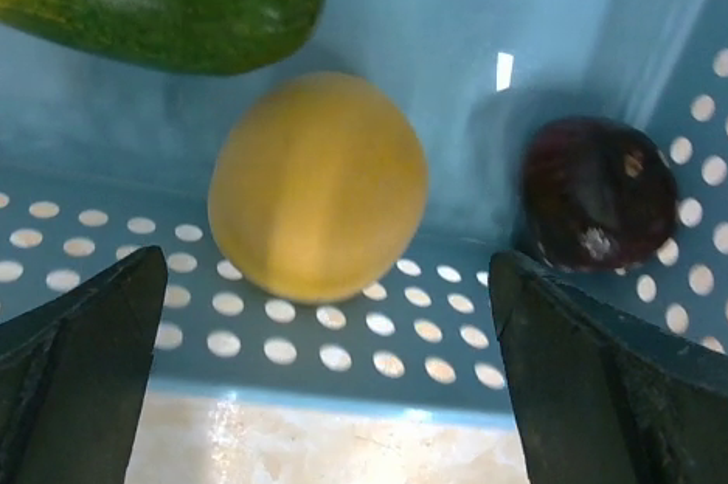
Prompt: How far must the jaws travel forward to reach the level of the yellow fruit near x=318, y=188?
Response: About 14 mm.

